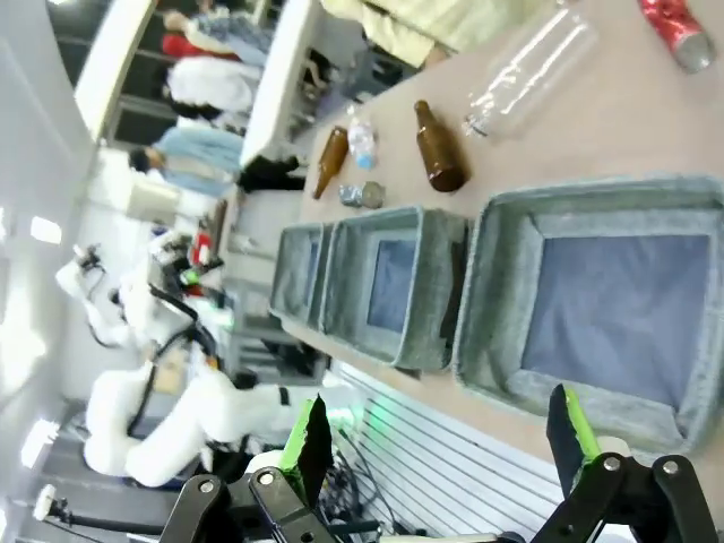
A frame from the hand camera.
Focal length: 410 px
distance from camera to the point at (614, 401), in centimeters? 33 centimetres
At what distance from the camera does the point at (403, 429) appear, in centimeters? 83 centimetres
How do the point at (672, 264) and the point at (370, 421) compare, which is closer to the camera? The point at (672, 264)
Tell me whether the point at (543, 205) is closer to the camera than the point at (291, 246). Yes
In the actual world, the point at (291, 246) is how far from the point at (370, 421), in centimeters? 47 centimetres
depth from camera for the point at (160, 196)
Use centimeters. 561 centimetres
